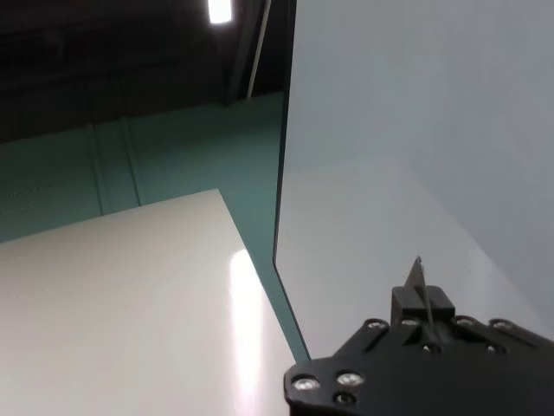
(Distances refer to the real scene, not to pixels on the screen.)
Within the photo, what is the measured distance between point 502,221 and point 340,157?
0.825 ft

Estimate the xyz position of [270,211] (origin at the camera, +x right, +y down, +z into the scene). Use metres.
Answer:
(-0.053, -0.013, 1.935)

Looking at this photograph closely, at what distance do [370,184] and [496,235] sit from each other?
17.9cm

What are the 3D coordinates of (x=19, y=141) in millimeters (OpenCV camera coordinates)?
(-1070, -297, 2133)

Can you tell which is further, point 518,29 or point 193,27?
point 193,27

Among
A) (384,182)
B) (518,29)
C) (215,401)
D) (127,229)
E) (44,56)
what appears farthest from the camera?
(44,56)

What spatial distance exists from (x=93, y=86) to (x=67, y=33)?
0.732 ft

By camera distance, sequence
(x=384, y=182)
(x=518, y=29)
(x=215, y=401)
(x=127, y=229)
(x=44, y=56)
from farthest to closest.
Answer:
1. (x=44, y=56)
2. (x=127, y=229)
3. (x=215, y=401)
4. (x=384, y=182)
5. (x=518, y=29)

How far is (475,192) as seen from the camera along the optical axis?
32.6cm

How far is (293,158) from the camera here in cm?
71.7

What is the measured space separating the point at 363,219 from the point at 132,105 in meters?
1.927

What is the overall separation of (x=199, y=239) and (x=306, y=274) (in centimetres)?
99.5

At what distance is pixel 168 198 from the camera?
76.77 inches

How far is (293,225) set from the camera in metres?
0.811

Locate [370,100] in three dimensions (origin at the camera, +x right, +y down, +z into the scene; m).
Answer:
(0.072, -0.096, 0.442)

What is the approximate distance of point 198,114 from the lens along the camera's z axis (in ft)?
7.442

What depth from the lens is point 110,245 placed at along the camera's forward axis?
1.726 metres

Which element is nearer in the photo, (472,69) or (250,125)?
(472,69)

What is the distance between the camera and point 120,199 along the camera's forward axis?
1943mm

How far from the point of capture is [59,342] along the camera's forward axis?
1475mm

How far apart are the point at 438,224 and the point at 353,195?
0.159 m

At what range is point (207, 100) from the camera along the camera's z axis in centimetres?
231.7

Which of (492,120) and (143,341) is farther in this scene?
(143,341)
